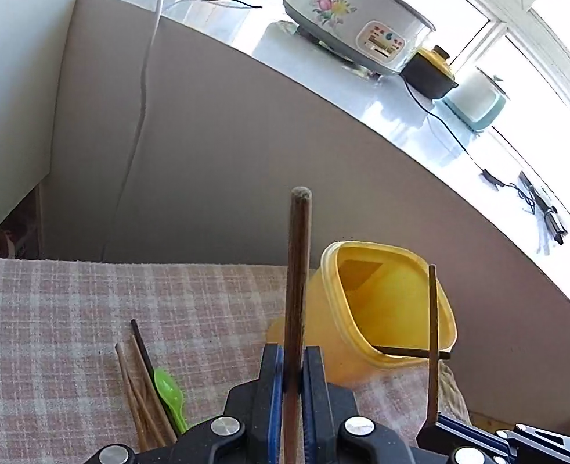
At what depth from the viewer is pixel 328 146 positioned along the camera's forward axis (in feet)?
1.336

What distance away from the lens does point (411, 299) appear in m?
0.357

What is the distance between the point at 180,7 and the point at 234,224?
306mm

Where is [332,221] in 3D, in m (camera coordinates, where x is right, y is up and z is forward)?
(0.062, 0.015, 0.468)

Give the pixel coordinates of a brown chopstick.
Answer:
(298, 271)

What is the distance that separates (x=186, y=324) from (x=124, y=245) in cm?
29.4

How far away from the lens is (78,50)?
361 millimetres

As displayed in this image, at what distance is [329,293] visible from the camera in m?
0.265

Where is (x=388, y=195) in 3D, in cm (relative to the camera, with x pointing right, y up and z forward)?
(12.9, 4.7, 43.4)

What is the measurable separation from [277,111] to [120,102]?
203 mm

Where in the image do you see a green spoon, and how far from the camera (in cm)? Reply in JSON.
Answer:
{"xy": [168, 387], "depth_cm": 27.4}

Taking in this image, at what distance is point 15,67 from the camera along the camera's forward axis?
28.4cm

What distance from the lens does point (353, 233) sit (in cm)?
47.5

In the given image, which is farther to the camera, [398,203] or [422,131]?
[422,131]

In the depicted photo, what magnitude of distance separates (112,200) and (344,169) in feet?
1.126

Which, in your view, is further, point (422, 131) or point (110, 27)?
point (422, 131)

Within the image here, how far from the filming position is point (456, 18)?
0.877 m

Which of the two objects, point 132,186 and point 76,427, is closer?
point 76,427

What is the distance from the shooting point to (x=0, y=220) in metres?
0.401
